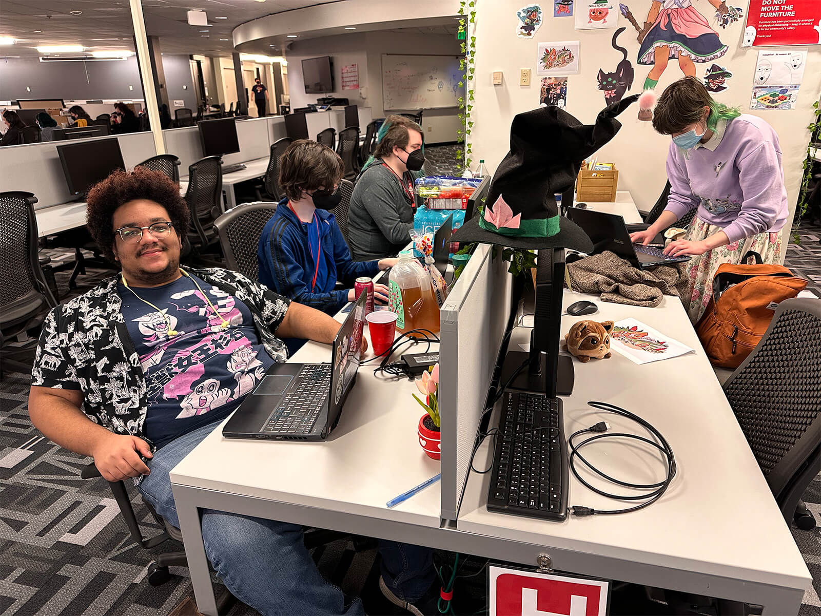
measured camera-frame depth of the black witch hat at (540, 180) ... 1.430 m
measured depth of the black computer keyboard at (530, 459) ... 1.396 m
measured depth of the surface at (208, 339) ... 1.848 m
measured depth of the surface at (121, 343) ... 1.731 m
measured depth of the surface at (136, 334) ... 1.771 m
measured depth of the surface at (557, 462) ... 1.384 m
